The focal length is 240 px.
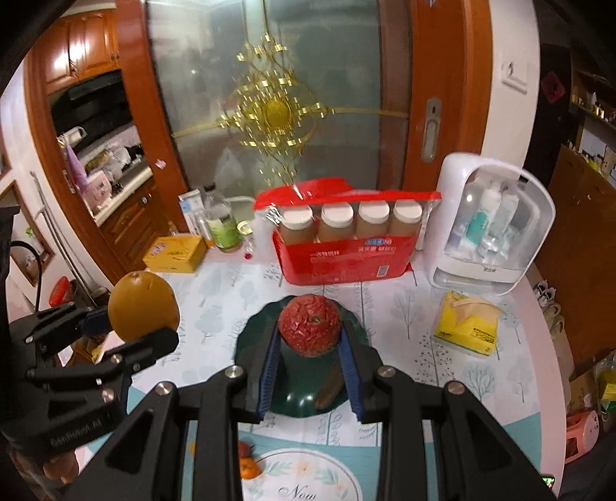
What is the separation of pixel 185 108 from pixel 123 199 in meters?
1.037

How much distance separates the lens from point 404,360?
0.380m

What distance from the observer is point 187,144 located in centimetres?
50.7

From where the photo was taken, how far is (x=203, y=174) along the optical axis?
0.576 metres

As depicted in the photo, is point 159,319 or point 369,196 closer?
point 159,319

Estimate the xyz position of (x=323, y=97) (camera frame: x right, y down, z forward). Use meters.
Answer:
(0.032, -0.362, 0.415)

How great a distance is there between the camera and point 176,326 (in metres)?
0.135

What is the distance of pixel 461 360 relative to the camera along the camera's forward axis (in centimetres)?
35.8

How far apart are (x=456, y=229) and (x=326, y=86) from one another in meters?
0.412

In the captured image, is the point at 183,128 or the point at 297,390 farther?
the point at 183,128

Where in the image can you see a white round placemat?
(308, 481)

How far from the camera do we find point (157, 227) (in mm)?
1444

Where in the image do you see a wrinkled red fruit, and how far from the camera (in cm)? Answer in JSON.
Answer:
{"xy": [310, 326], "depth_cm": 10.3}

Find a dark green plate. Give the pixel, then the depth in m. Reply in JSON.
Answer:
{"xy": [300, 397], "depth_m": 0.347}

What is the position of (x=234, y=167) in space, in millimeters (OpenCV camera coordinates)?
(-196, -257, 563)

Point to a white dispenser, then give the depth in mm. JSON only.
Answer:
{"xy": [492, 227], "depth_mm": 388}

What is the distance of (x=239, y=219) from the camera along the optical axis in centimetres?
58.9

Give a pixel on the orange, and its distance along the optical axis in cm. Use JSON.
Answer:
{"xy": [143, 304], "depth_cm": 11.8}

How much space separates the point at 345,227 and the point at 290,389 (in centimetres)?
28.9

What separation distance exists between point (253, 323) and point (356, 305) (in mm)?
211

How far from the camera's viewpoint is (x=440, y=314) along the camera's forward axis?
408mm

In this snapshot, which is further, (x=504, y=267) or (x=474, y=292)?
(x=474, y=292)

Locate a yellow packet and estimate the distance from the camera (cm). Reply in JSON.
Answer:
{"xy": [467, 323], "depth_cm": 34.9}
